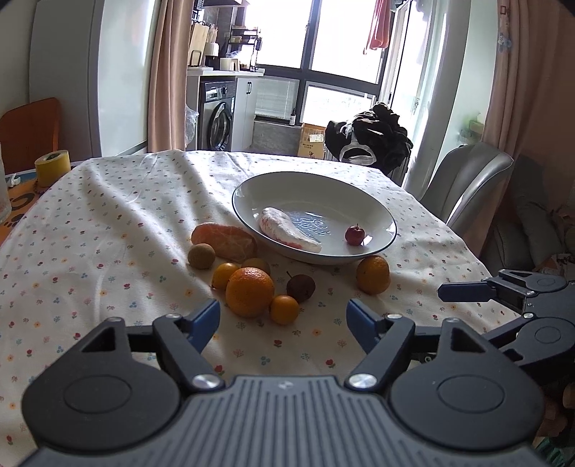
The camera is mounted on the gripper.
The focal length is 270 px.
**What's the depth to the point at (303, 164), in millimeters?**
563 mm

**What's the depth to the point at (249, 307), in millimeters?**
204 mm

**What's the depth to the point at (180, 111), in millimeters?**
1166 mm

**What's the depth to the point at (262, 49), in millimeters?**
2340 mm

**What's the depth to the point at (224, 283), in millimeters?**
233 mm

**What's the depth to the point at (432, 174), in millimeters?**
1220 mm

